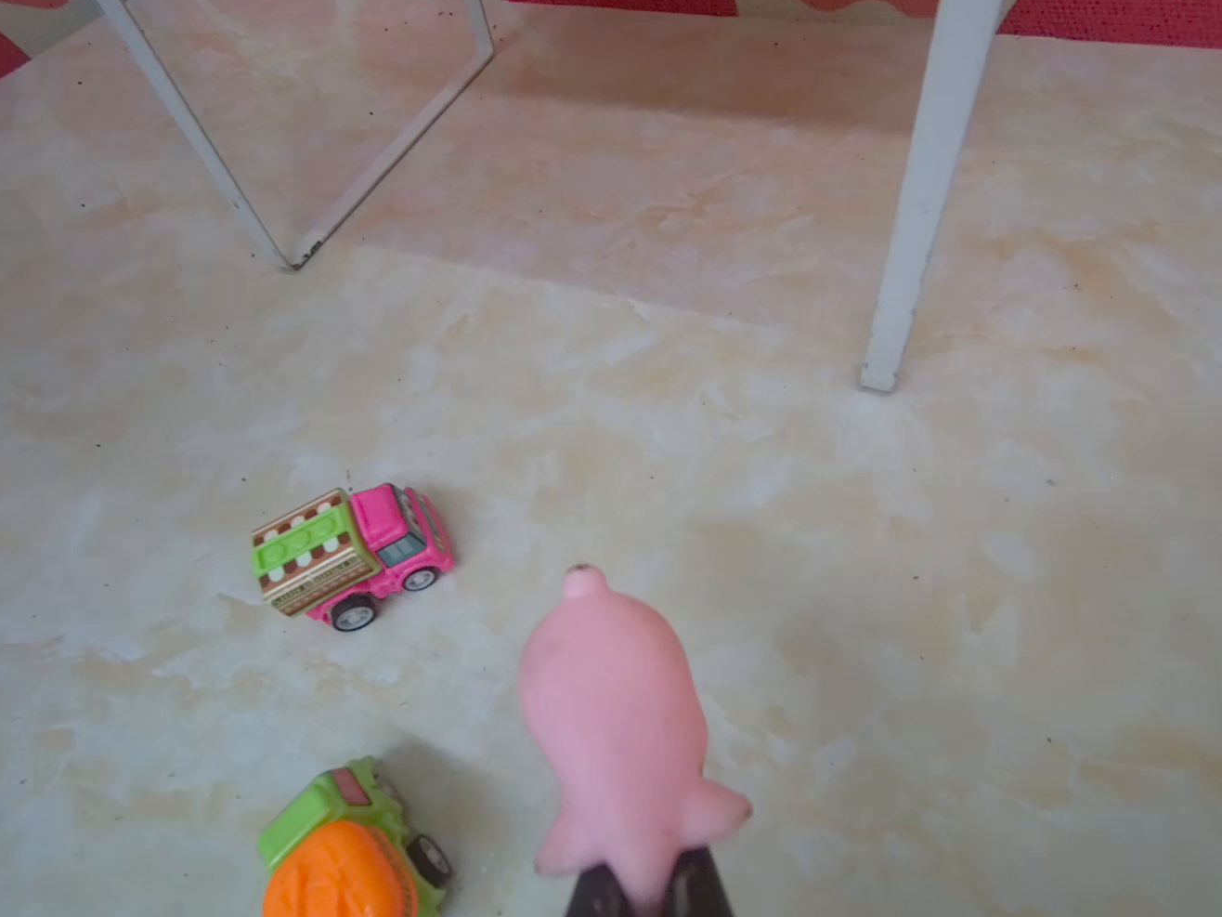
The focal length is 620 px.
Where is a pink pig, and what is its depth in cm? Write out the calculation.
Position in the image: (613, 712)
Edges: (519, 687), (726, 835)
Size in the image = sqrt((726 - 519)**2 + (835 - 687)**2) = 254 px
Physical size ~ 3.4 cm
Depth = focal length * physical size / size in the image = 620 * 3.4 / 254 = 8.3 cm
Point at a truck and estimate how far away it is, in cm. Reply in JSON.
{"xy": [366, 545], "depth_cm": 18.6}
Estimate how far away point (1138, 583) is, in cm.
18.0
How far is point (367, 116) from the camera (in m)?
0.38
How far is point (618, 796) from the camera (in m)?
0.08
